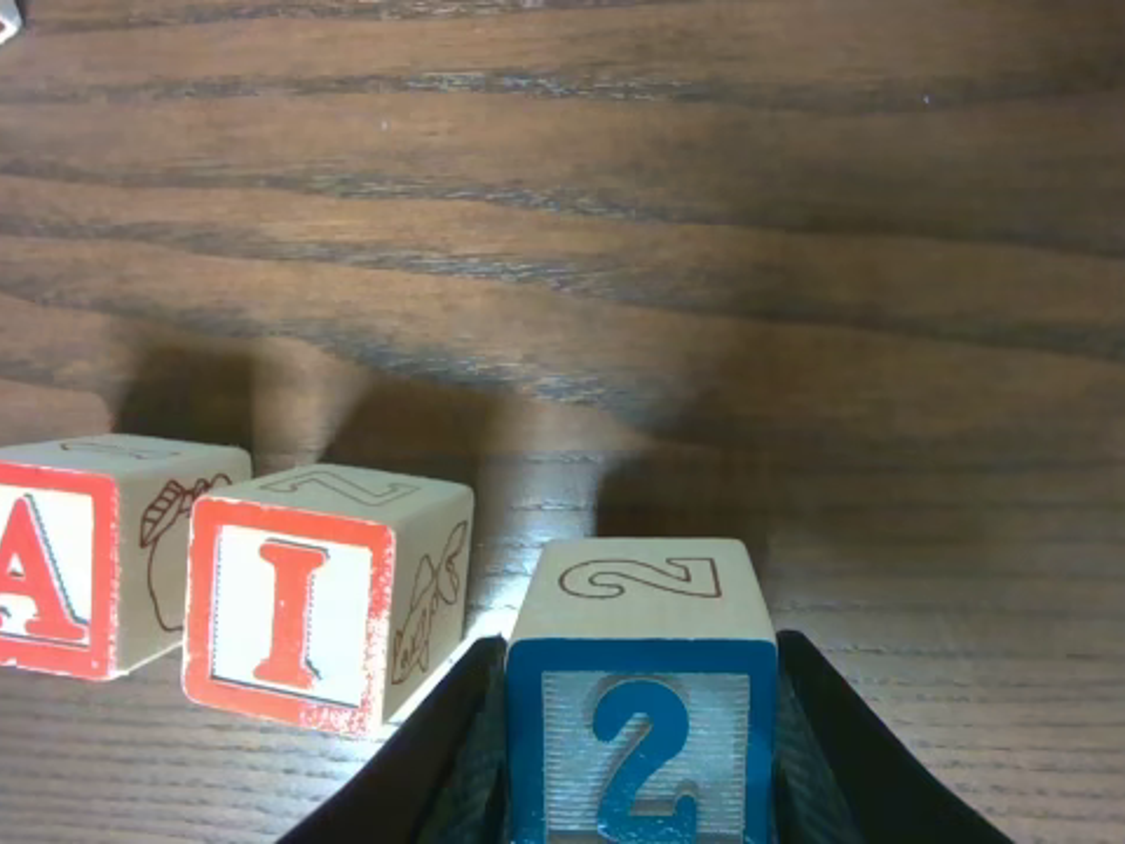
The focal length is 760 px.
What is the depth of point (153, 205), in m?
0.132
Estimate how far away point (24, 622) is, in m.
0.107
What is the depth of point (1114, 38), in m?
0.108
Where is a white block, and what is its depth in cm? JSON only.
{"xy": [331, 542], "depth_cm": 9.9}
